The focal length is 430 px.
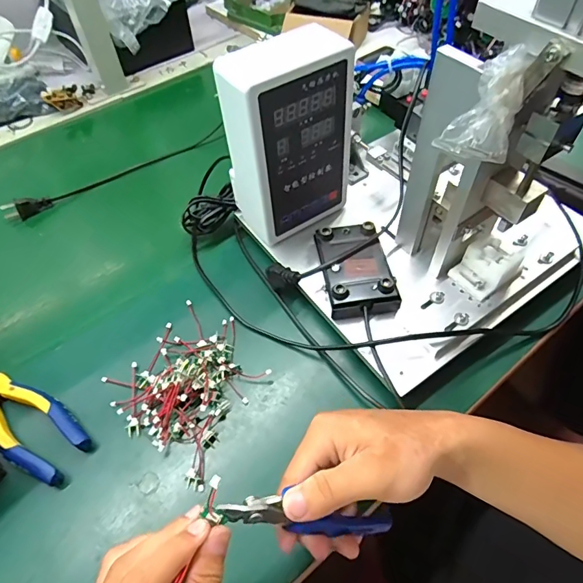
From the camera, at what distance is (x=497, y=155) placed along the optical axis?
28.3cm

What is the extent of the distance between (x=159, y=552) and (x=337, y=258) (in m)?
0.288

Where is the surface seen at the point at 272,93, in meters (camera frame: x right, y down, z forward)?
(-0.015, -0.157, 0.340)

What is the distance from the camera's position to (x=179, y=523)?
0.765 ft

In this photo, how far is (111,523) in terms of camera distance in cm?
33.7

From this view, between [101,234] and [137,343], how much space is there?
1.892 ft

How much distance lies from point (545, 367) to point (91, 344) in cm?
80.8

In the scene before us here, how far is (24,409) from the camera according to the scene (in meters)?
0.386

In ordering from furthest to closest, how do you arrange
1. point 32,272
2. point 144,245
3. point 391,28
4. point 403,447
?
point 144,245, point 32,272, point 391,28, point 403,447

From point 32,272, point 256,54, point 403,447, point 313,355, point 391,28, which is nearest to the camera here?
point 403,447

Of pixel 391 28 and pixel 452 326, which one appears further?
pixel 391 28

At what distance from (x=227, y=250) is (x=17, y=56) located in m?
0.576

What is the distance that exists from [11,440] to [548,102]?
47.8 centimetres

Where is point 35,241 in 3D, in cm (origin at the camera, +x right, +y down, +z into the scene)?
(-50.7, -9.9, 84.9)

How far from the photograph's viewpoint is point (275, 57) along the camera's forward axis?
35.0 cm

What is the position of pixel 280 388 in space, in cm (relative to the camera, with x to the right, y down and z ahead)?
(-1.0, 8.9, 39.5)

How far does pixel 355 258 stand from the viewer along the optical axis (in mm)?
423

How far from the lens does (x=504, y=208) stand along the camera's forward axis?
1.153ft

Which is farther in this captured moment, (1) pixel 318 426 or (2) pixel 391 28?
(2) pixel 391 28

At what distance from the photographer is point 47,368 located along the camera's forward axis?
42.2 centimetres

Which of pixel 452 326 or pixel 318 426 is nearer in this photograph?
pixel 318 426

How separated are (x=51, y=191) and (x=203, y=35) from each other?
43.9cm

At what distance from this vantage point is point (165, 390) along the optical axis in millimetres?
379
